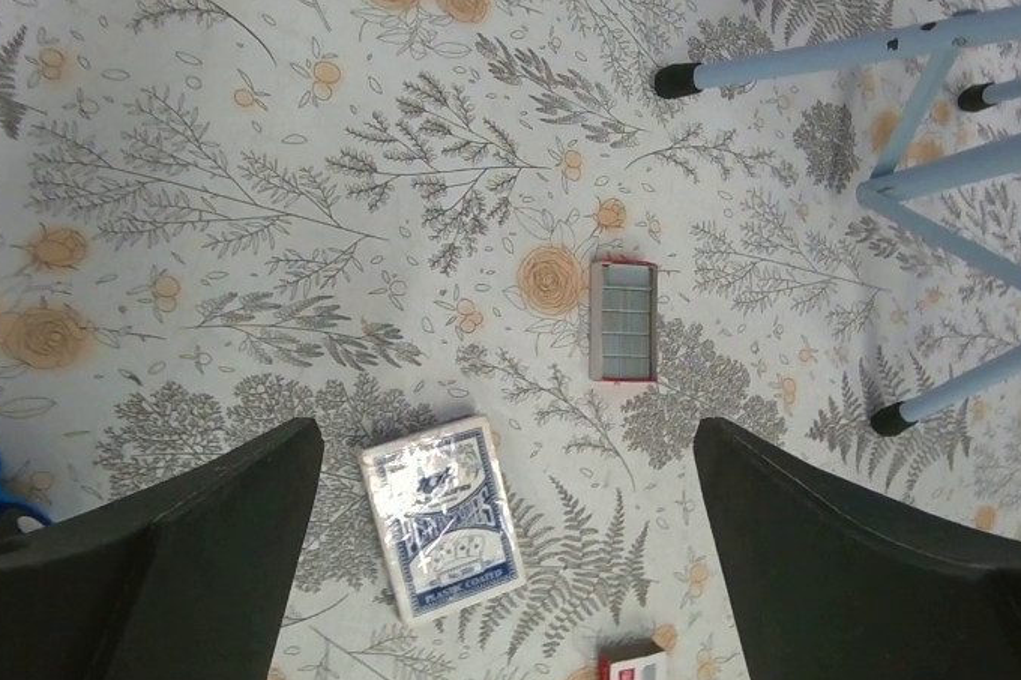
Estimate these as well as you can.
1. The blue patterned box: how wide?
0.064 m
